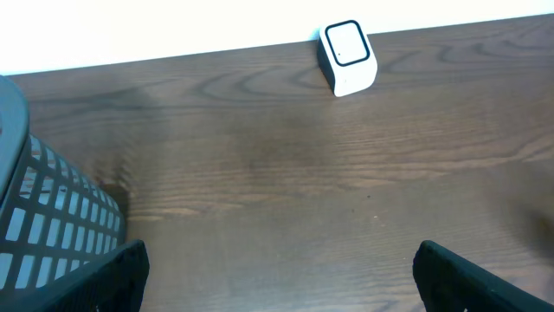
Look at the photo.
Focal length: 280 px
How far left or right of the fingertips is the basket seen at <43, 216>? left 22 centimeters
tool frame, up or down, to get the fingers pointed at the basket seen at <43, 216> down
